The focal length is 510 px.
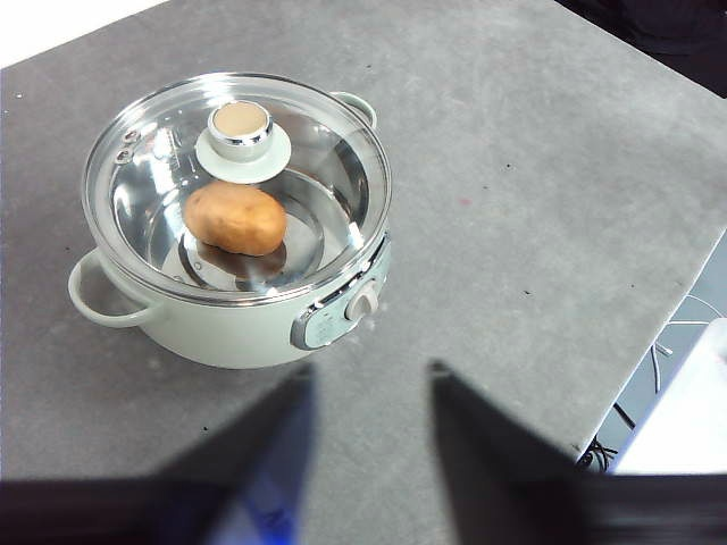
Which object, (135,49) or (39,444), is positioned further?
(135,49)

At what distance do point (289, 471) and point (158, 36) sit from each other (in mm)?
747

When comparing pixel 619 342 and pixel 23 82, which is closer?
pixel 619 342

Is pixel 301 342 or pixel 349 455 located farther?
pixel 349 455

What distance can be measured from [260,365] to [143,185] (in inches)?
7.16

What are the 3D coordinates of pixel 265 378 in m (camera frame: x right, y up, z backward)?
(-0.098, -0.097, -0.474)

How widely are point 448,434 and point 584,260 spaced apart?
1.731ft

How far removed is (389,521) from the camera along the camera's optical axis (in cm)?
42.2

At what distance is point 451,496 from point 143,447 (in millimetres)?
393

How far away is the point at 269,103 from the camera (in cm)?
48.4

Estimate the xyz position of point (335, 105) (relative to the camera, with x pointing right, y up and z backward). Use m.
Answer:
(-0.034, 0.156, -0.477)

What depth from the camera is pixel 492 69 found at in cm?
74.7

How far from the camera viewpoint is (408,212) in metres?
0.591

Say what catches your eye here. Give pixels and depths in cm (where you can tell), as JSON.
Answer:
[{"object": "glass lid", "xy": [233, 187]}, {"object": "orange-brown potato", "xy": [235, 219], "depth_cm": 42.9}, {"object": "pot", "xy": [244, 329], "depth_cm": 38.5}]

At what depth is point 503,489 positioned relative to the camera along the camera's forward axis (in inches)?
3.15

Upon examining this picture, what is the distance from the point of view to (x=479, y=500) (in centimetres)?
9.2

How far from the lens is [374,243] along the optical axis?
40.4cm

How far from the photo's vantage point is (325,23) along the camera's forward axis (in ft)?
2.492
